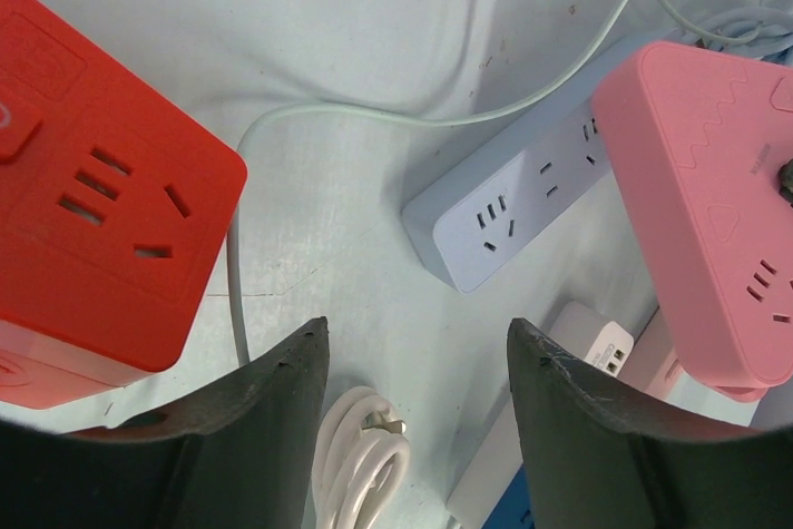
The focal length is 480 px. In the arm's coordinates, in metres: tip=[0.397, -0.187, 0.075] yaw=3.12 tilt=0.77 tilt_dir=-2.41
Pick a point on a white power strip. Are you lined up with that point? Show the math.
White power strip: at (480, 214)
Going straight down, the gripper lands at: (328, 266)
Gap right in the image: about 0.058 m
Gap up in the image: about 0.020 m
Image right, in the arm's axes = (cos(yaw), sin(yaw)) = (cos(3.12), sin(3.12)) = (-1.000, 0.022)
Image up, in the arm's axes = (-sin(yaw), cos(yaw)) = (-0.022, -1.000)
Move = gap right * image right + gap up * image up = 0.058 * (-1.000, 0.022) + 0.020 * (-0.022, -1.000) = (-0.058, -0.019) m
Goal = tip + move = (0.397, -0.187) + (-0.058, -0.019) = (0.339, -0.206) m
Distance to move = sqrt((-0.058)^2 + (-0.019)^2) = 0.061 m
Lined up (within 0.02 m)? 0.061 >= 0.02, so no
